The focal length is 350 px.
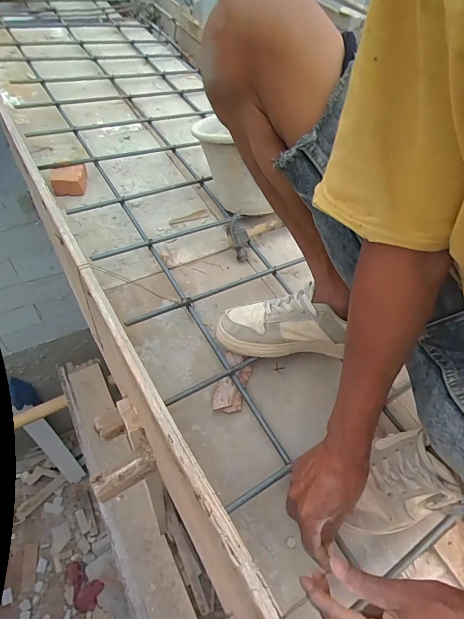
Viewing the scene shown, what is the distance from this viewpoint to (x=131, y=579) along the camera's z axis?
182.3 cm

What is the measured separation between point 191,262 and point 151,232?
0.122 metres

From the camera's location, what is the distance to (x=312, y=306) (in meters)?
0.527

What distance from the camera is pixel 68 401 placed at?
241.3cm

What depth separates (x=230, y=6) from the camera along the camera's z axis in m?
0.302

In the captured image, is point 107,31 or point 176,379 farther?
point 107,31

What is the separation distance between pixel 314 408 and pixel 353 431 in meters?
0.205

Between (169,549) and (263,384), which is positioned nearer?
(263,384)

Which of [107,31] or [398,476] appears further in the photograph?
[107,31]

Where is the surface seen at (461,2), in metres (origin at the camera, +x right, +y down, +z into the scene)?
(0.101, -0.135, 0.156)

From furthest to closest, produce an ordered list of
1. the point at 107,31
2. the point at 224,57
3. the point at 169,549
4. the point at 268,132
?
1. the point at 169,549
2. the point at 107,31
3. the point at 268,132
4. the point at 224,57

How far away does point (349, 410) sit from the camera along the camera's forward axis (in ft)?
1.210

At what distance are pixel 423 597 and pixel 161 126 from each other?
1.126 metres

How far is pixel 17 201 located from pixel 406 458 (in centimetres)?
195.1

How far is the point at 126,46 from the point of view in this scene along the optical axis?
4.537ft

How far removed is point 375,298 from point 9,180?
1.841 m

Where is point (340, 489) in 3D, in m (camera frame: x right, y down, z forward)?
(0.116, 0.192, 0.377)

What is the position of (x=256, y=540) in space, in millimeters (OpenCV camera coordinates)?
(32, 302, 463)

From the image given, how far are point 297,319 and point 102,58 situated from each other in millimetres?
1306

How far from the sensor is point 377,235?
266mm

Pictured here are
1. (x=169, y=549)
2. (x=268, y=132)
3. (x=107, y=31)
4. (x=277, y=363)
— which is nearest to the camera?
(x=268, y=132)

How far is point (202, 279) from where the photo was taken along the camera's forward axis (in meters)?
0.720

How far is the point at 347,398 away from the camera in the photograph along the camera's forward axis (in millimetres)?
366
